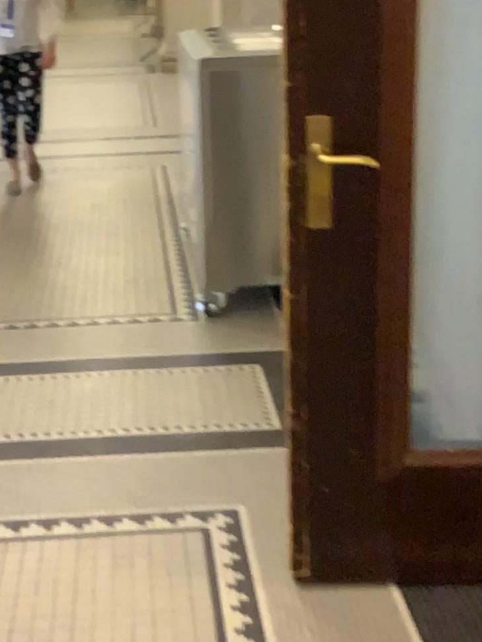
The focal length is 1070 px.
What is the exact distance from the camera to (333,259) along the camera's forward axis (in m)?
2.28

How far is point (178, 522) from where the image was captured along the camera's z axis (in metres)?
2.76

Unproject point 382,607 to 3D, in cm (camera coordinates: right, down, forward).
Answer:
(31, 62, 244)

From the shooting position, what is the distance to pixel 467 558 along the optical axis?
254cm

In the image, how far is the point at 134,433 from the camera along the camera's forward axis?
10.6 ft

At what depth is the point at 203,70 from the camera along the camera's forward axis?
386 cm

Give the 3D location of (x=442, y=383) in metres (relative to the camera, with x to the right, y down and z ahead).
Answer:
(0.56, 0.17, 3.04)

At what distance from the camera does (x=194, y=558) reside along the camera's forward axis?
103 inches

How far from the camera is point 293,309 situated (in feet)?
7.70

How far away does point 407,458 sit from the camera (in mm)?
2414

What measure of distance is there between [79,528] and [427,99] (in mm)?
1417

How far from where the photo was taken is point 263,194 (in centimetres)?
401

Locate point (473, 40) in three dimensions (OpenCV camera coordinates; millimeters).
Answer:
(553, -668, 2530)
